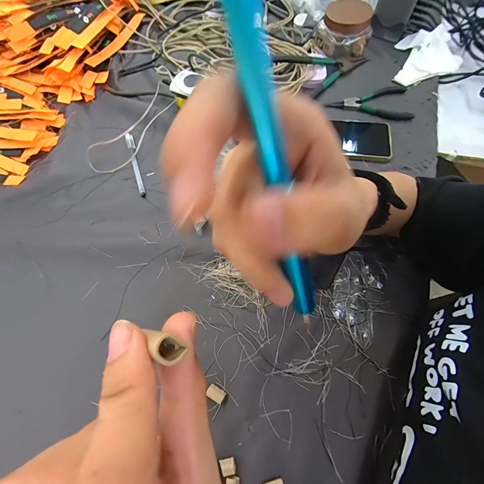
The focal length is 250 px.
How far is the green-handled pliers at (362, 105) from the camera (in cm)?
45.5
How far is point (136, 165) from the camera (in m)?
0.426
